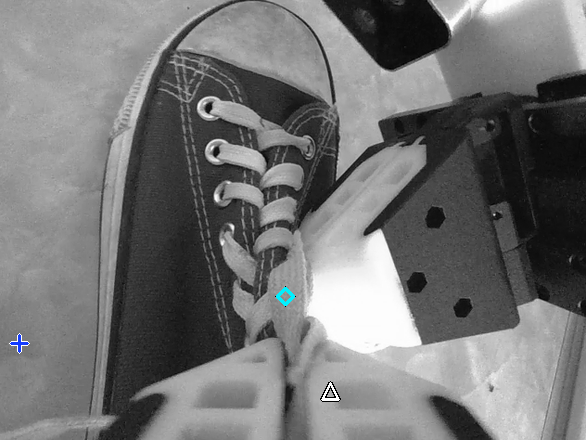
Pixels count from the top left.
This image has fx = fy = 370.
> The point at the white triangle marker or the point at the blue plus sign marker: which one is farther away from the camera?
The point at the blue plus sign marker.
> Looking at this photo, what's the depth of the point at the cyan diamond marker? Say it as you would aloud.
Eighty-nine millimetres.
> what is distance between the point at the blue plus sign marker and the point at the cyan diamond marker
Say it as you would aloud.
Eighty-eight millimetres.
